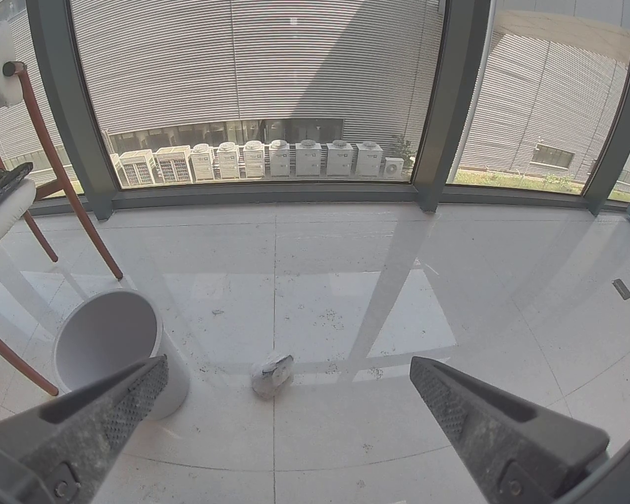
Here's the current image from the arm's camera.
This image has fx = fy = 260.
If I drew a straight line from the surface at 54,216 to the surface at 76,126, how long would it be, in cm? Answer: Best guess: 58.9 cm.
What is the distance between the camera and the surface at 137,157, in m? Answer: I'd estimate 0.912 m.
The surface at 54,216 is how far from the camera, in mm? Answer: Close to 914 mm.
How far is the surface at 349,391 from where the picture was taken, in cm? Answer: About 55.4 cm.
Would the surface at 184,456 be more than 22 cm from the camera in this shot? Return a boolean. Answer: True
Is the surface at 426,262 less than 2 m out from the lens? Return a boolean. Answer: True
